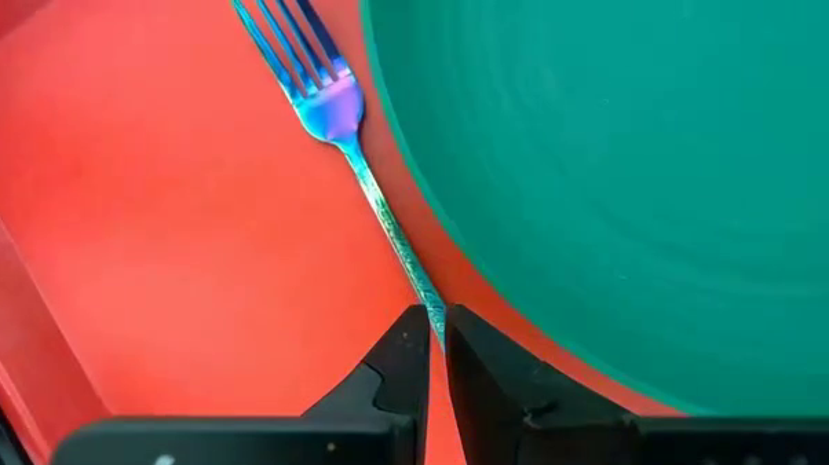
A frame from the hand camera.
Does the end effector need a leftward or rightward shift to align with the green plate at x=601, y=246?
The answer is right.
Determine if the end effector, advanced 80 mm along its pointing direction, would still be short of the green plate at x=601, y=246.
No.
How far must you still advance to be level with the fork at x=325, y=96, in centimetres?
Estimated 6.2 cm.
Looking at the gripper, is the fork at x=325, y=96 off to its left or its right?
left
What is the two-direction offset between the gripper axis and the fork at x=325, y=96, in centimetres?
Go 3.3 cm left and 5.3 cm up.
